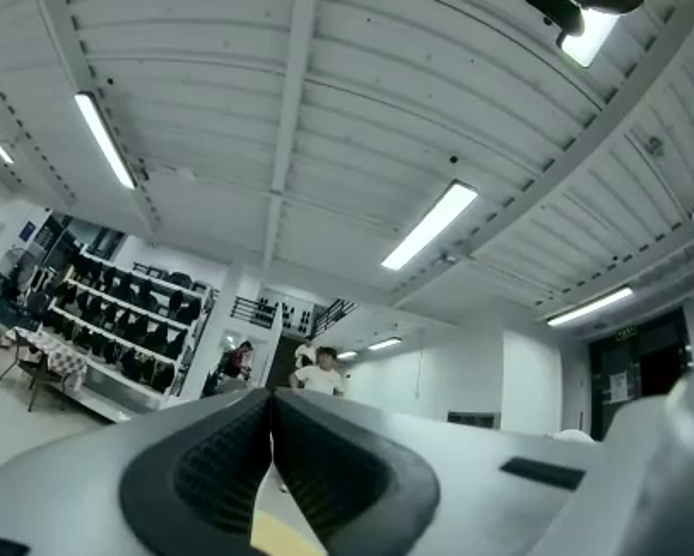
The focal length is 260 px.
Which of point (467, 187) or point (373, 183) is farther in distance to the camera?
point (373, 183)

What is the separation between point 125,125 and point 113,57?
0.80 m

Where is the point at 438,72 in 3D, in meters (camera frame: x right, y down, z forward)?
(0.651, -1.253, 1.403)

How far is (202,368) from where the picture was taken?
110.56 inches

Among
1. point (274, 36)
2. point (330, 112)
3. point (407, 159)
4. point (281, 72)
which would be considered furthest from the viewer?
point (407, 159)

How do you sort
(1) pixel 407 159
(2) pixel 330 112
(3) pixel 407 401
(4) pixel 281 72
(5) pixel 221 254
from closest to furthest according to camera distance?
(4) pixel 281 72 → (2) pixel 330 112 → (1) pixel 407 159 → (5) pixel 221 254 → (3) pixel 407 401

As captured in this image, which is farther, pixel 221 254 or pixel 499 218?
pixel 221 254

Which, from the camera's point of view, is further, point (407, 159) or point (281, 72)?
point (407, 159)

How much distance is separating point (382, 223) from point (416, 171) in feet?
2.50

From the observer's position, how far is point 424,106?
1.63 m

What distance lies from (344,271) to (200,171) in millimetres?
2398

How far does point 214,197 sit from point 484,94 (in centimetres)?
280.8

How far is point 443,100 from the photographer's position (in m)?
1.57

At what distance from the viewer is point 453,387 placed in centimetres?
399.8

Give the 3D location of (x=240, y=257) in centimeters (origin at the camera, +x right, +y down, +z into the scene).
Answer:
(-155.1, -29.9, 356.1)

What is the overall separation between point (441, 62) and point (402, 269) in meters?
2.54

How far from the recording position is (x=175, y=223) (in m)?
3.31

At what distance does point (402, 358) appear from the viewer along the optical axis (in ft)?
18.18

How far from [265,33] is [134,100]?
1439 millimetres

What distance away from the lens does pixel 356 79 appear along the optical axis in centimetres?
149.2

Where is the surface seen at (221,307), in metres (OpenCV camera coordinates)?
(-1.673, 0.416, 3.206)

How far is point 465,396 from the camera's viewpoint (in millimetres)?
3717

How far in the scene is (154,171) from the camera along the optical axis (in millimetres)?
2332
